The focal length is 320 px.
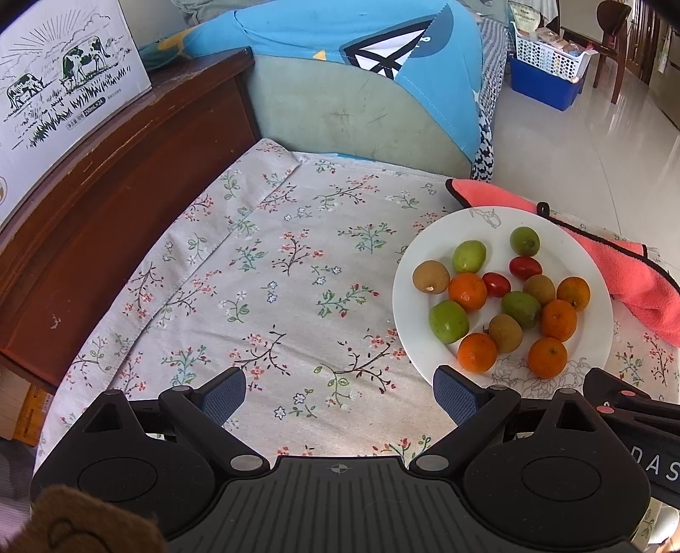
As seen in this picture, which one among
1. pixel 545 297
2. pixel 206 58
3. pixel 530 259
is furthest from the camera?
pixel 206 58

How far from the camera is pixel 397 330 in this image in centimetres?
24.8

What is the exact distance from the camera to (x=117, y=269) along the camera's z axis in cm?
28.2

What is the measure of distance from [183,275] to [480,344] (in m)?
0.305

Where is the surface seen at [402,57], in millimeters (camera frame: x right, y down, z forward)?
(67, -261, 274)

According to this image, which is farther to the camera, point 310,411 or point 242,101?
point 242,101

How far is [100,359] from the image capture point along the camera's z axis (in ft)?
0.820

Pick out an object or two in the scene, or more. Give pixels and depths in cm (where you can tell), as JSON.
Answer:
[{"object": "blue cushion", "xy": [440, 85], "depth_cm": 28.5}, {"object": "wooden cabinet", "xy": [106, 179], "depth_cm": 23.8}, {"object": "cow-printed box", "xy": [55, 98]}, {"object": "white plate", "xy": [408, 314], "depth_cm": 25.5}]

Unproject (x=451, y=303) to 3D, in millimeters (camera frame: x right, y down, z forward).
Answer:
(84, 7, 232)

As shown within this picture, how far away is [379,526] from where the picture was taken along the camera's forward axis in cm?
4.4

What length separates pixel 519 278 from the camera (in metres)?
0.251

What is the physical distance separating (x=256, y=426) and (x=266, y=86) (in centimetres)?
42.6

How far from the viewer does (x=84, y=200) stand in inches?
8.72

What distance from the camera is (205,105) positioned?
1.053 ft

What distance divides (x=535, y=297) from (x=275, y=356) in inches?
8.75

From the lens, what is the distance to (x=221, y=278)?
0.319m

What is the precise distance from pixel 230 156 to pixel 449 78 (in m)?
0.303
